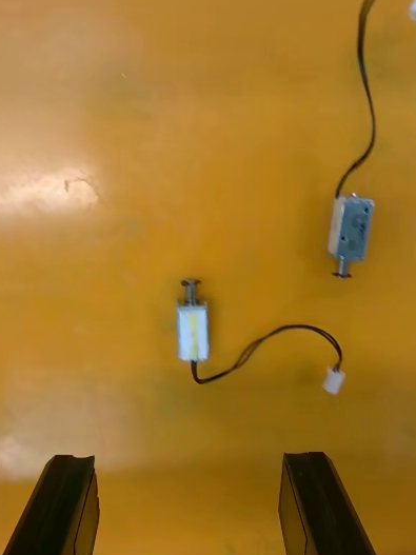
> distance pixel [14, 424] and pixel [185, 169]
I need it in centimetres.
12.1 cm.
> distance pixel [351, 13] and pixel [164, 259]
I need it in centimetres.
10.2 cm.
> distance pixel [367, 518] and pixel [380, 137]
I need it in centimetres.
15.6 cm.
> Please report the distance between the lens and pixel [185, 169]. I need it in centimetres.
14.2 cm.
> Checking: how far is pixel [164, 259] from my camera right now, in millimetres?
149 mm.
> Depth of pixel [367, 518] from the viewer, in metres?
0.179 m.
